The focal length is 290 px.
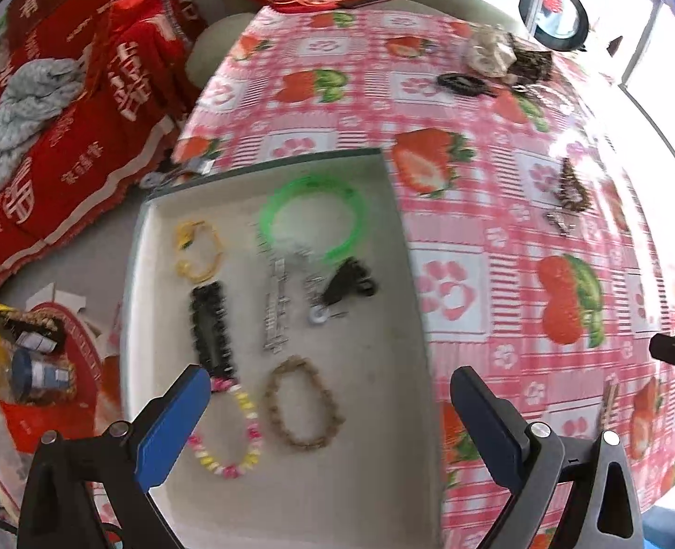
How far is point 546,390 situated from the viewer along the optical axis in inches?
6.56

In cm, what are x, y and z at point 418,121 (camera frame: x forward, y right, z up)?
(25.9, 8.4, 15.7)

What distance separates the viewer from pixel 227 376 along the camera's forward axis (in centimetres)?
18.1

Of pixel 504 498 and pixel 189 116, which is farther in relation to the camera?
pixel 189 116

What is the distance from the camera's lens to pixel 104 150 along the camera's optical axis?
2.202 ft

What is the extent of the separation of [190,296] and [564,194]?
354 mm

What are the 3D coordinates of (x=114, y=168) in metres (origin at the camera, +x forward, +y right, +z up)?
(0.750, -0.781, 0.382)

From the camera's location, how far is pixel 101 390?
167 millimetres

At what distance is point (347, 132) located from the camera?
26.0 cm

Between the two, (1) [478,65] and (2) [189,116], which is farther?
(2) [189,116]

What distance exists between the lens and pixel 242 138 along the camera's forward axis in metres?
0.272

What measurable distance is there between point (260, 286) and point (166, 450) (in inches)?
5.84

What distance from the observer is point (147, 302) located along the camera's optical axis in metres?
0.203

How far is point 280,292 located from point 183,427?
131 mm

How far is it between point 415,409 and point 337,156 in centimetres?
18.9

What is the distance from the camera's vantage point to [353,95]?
11.01 inches
